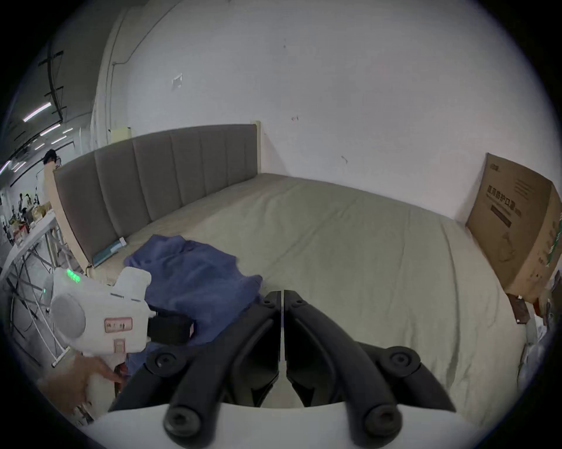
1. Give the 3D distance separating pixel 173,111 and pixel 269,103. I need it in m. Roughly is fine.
1.21 m.
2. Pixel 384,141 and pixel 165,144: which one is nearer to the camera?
Pixel 165,144.
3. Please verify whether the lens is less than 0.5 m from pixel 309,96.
No.
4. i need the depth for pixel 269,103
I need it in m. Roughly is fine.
0.91 m.
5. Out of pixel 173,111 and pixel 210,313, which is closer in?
Pixel 210,313.
